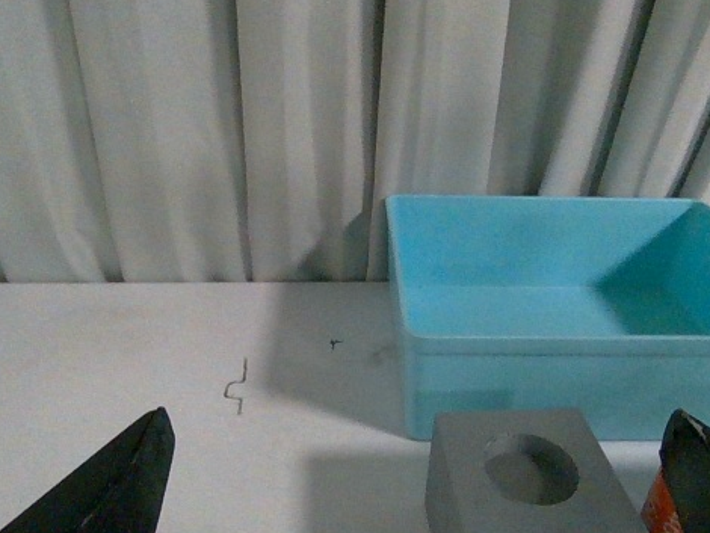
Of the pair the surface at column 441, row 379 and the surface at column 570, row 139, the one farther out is the surface at column 570, row 139.
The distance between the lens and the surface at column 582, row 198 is 592 millimetres.
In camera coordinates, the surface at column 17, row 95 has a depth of 508 millimetres.
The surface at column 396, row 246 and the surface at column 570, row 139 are 218 millimetres apart.
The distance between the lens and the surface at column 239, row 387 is 491 millimetres.
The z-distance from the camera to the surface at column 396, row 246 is 480 millimetres.
